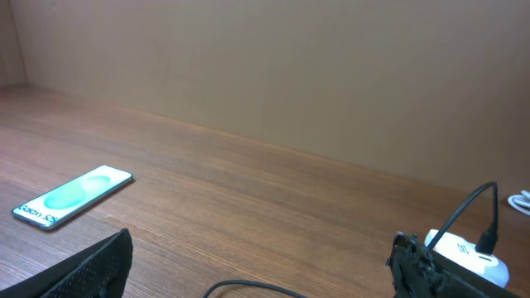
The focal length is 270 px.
**Which direction, right or left, would a camera pan that heads away from the phone?
Options: left | right**
right

**Of the two ends of the x-interval covering the phone and the white adapter, which, left or right, is set by the white adapter?
Options: left | right**
right

**To push the white adapter out of the shot without it ever being centred, should the camera turn left or right?
Options: left | right**
left

